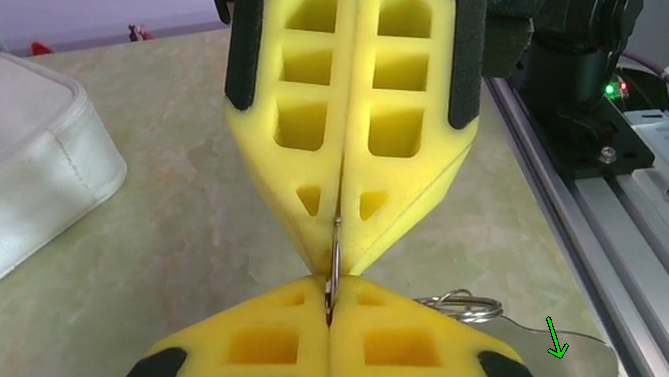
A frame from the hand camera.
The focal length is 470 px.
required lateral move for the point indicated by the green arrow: right
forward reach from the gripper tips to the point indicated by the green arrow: 9.3 centimeters
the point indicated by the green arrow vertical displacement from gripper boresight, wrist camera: 16.1 centimeters down
